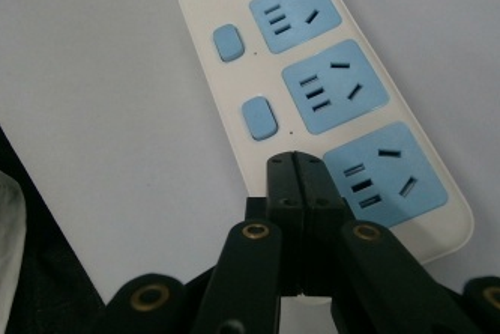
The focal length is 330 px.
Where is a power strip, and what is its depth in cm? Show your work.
Location: (307, 97)
Endpoints: (239, 166), (387, 74)
Apparent size = √((387 - 239)² + (166 - 74)²) = 174 px
Physical size ≈ 7.0 cm
Depth = focal length × physical size / apparent size = 330 × 7.0 / 174 = 13.3 cm
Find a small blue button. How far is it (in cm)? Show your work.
Location: (256, 109)
Endpoints: (246, 124), (271, 113)
Apparent size = √((271 - 246)² + (124 - 113)²) = 27 px
Physical size ≈ 1.1 cm
Depth = focal length × physical size / apparent size = 330 × 1.1 / 27 = 13.4 cm
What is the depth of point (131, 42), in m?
0.203
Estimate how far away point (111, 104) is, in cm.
19.3
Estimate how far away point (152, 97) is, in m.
0.188
